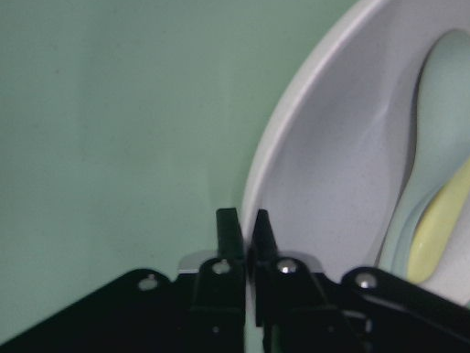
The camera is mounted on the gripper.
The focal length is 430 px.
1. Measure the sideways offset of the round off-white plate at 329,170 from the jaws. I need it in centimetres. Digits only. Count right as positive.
3.6
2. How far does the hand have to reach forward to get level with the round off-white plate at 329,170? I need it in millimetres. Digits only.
19
